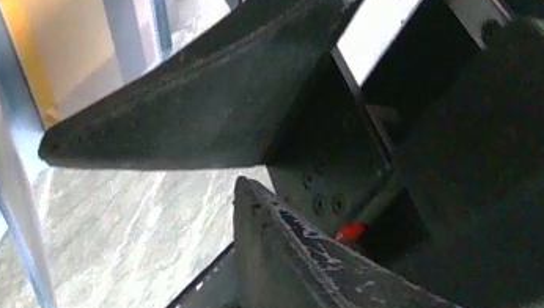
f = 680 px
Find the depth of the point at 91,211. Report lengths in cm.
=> Close to 26.6 cm.
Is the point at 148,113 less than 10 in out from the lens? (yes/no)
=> Yes
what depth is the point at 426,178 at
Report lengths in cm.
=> About 16.9 cm from the camera.
